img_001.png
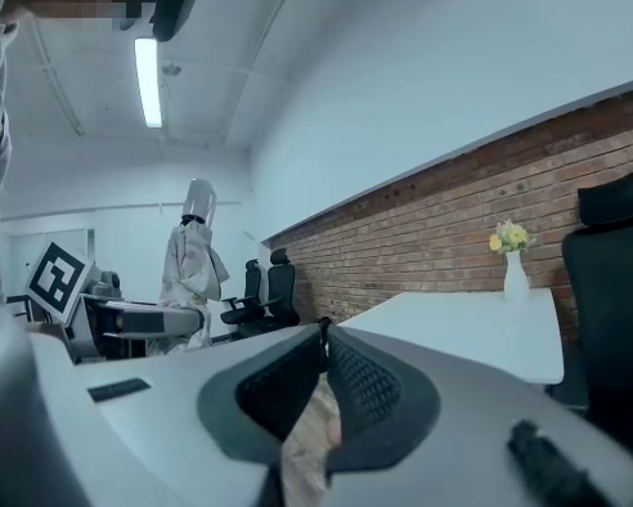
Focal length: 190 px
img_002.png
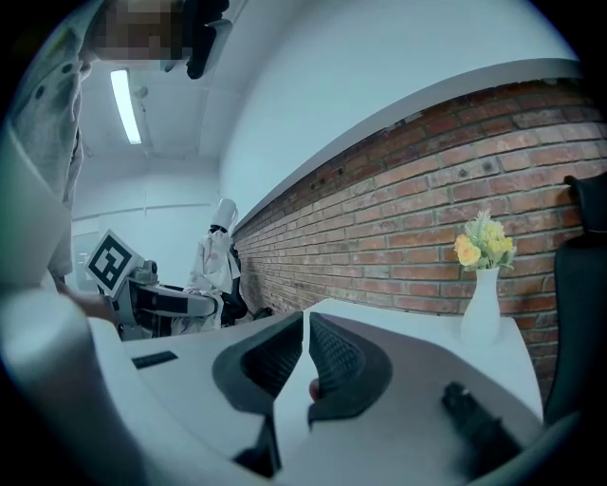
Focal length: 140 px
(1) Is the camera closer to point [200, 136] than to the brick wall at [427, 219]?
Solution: no
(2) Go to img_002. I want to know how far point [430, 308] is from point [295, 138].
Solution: about 0.93 m
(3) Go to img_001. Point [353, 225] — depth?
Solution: about 1.50 m
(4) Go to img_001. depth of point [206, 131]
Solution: about 2.55 m
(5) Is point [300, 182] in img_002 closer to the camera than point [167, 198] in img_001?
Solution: yes
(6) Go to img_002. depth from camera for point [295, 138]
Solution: about 0.62 m
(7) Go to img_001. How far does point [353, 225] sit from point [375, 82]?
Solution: about 1.02 m
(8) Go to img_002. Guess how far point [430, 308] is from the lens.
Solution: about 0.38 m
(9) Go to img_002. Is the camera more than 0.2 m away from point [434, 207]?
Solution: yes
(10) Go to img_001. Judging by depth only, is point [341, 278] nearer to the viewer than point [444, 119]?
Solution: no
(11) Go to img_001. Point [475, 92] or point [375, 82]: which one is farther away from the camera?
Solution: point [375, 82]
